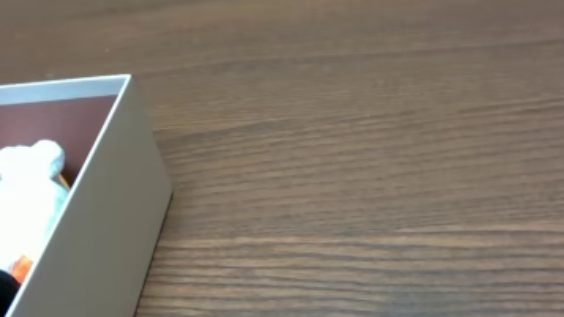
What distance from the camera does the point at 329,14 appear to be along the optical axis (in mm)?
530

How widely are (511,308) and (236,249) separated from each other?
6.00 inches

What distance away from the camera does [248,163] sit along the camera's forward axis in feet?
1.20

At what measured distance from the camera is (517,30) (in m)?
0.46

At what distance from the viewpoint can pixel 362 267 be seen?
284mm

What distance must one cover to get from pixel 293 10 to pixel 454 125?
0.25m

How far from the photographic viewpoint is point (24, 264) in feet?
0.78

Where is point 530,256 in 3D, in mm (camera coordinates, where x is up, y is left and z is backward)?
(-53, -134, -277)

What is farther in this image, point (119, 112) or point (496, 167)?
point (496, 167)

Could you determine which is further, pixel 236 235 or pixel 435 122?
pixel 435 122

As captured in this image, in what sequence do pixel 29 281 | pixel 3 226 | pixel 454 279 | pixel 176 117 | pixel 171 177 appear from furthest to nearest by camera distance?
pixel 176 117 > pixel 171 177 > pixel 454 279 > pixel 3 226 > pixel 29 281

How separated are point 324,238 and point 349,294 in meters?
0.04

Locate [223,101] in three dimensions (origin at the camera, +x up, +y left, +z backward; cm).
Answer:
(4.7, 4.9, -43.2)

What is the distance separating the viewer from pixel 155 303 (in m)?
0.28

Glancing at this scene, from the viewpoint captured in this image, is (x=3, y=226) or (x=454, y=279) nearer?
(x=3, y=226)

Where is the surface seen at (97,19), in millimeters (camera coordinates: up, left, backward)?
(160, 215, -602)

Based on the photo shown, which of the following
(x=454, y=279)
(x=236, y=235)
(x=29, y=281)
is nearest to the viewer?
(x=29, y=281)

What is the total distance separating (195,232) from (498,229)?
0.18m

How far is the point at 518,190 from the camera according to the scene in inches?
12.42

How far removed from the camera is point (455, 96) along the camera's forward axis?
0.40 meters

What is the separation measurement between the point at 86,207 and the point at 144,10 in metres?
0.43

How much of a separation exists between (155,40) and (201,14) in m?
0.06

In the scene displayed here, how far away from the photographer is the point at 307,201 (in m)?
0.33
